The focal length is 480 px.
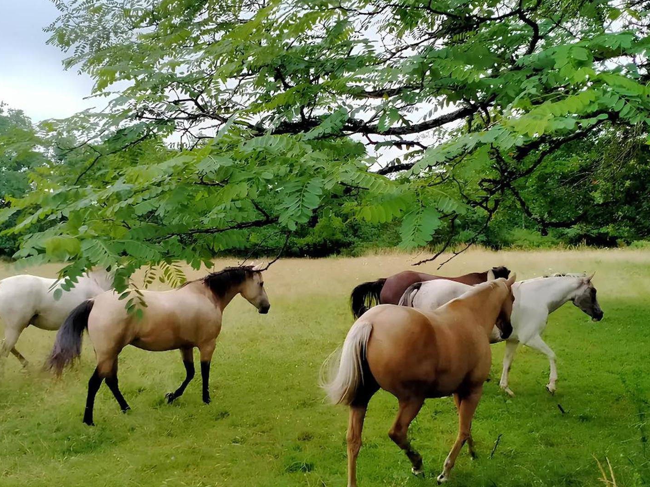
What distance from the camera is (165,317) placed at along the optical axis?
4979 mm

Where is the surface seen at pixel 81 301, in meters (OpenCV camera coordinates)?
(-3.11, 0.75, 5.95)

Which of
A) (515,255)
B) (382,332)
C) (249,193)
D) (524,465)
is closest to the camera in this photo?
(249,193)

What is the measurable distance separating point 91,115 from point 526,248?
390 inches

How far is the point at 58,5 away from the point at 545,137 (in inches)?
177

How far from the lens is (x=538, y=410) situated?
5265mm

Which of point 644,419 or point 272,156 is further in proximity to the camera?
point 644,419

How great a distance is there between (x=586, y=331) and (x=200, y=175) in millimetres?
8235

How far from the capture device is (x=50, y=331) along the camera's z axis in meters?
6.98

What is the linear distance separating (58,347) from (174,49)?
10.2ft

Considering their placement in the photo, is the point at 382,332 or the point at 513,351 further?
the point at 513,351

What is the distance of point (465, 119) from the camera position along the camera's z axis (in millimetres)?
4351

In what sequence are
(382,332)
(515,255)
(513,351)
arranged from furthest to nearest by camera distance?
(515,255) > (513,351) > (382,332)

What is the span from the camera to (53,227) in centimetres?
217

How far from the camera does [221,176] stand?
2.42 meters

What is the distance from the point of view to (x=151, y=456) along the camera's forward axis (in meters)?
4.16

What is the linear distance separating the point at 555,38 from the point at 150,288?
6689 millimetres

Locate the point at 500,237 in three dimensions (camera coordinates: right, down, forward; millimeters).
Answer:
(4011, -122, 11097)

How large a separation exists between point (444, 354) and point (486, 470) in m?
1.22

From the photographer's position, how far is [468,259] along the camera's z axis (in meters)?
9.66

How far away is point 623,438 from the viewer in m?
4.42

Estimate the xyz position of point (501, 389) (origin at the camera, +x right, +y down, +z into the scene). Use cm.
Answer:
(215, 179, 585)

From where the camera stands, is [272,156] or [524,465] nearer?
[272,156]
